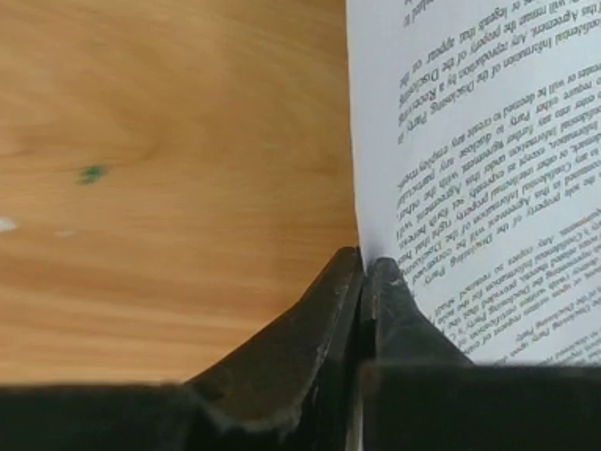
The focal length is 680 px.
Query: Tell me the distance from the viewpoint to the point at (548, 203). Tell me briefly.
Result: The depth is 6.5 inches.
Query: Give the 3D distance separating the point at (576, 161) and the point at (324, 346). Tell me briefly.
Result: 4.1 inches or so.
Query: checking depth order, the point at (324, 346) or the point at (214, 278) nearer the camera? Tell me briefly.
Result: The nearer one is the point at (324, 346).
